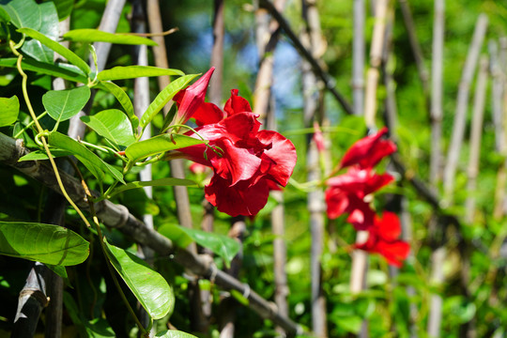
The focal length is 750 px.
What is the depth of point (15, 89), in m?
0.581
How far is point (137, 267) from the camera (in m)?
0.491
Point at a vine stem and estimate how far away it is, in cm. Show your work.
Pixel: (41, 130)
Edge pixels: (9, 40), (88, 226)
Span in the image = √((88 - 9)² + (226 - 40)²) = 202 px
Physical span ≈ 12.9 cm
Depth = focal length · physical span / span in the image = 750 · 12.9 / 202 = 47.9 cm
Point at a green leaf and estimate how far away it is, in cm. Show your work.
Pixel: (106, 38)
Edge pixels: (64, 34), (156, 43)
Span in the image = √((156 - 64)² + (43 - 34)²) = 92 px
Physical span ≈ 6.9 cm
Depth = focal length · physical span / span in the image = 750 · 6.9 / 92 = 56.2 cm
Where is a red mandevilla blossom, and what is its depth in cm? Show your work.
Pixel: (241, 158)
Edge pixels: (225, 103), (259, 209)
Span in the image = √((259 - 225)² + (209 - 103)²) = 111 px
Physical span ≈ 7.4 cm
Depth = focal length · physical span / span in the image = 750 · 7.4 / 111 = 50.0 cm
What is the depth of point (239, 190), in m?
0.501
